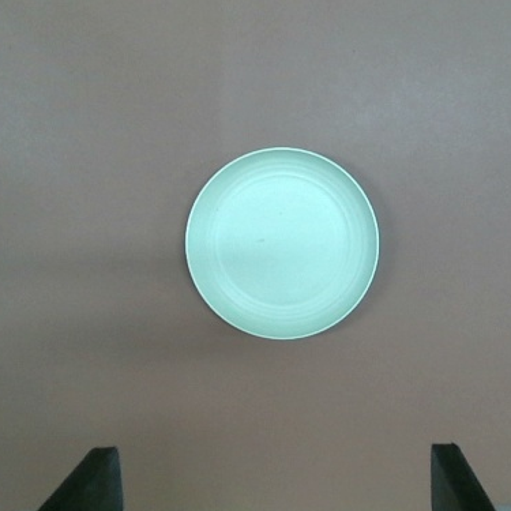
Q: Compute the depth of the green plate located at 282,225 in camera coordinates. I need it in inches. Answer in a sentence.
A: Relative to the camera, the green plate located at 282,225 sits at a depth of 24.7 inches.
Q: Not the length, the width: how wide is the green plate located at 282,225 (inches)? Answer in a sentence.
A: The green plate located at 282,225 has a width of 8.8 inches.
